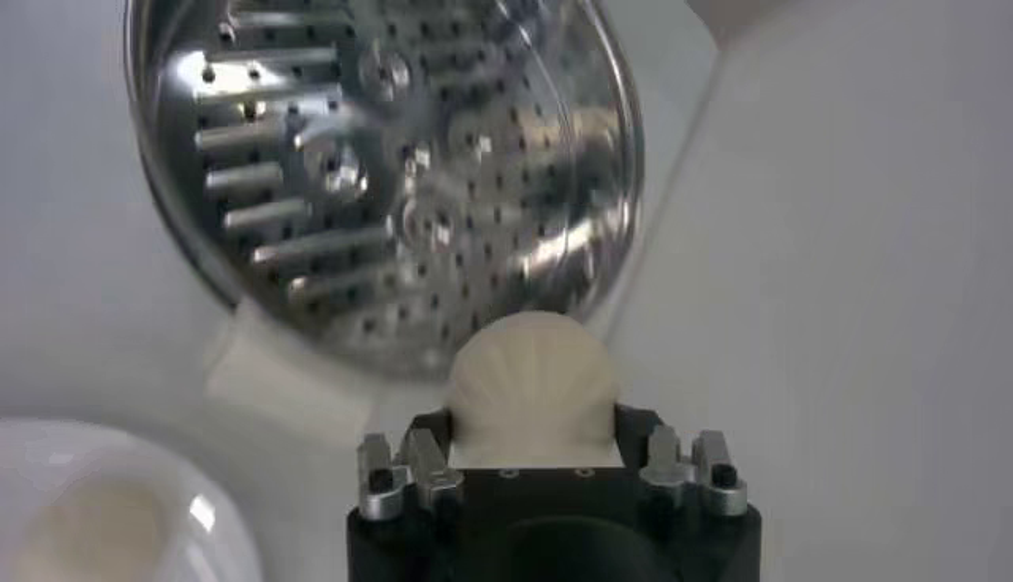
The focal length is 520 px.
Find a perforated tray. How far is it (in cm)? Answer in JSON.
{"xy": [380, 160], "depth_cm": 34.2}
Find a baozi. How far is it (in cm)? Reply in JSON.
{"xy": [532, 378], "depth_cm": 22.5}
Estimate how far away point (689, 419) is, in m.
0.494
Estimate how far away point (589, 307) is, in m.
0.336
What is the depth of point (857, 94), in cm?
55.0
